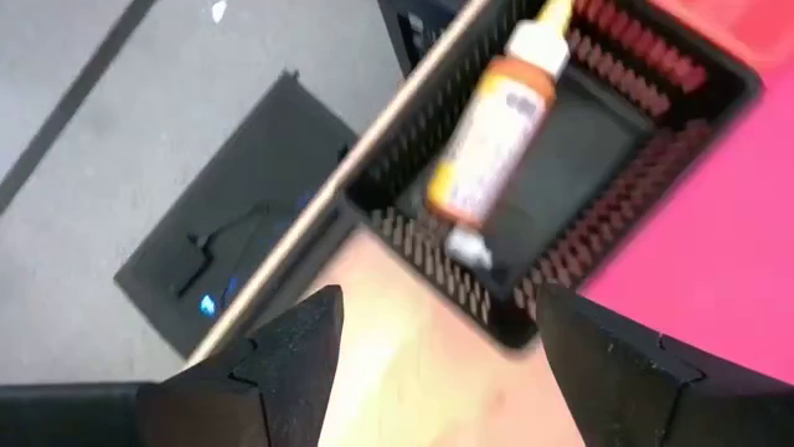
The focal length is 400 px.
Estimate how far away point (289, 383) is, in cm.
6.9
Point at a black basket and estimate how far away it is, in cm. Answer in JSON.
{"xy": [635, 186], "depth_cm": 18.3}
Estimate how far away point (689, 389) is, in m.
0.057
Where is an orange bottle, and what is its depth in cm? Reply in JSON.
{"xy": [494, 132], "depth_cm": 18.8}
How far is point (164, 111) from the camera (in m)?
1.179
